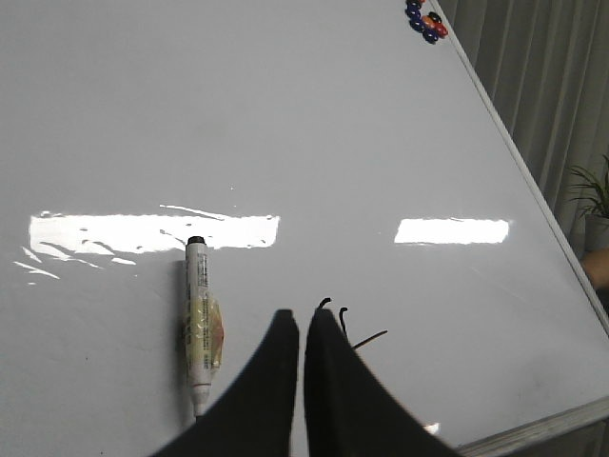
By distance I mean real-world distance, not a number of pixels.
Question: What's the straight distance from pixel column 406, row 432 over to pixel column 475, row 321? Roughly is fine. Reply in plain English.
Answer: ~46cm

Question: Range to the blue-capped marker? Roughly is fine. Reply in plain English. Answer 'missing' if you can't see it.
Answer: missing

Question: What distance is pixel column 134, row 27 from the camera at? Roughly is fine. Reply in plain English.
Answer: The depth is 45cm.

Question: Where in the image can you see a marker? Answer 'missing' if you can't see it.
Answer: column 201, row 324

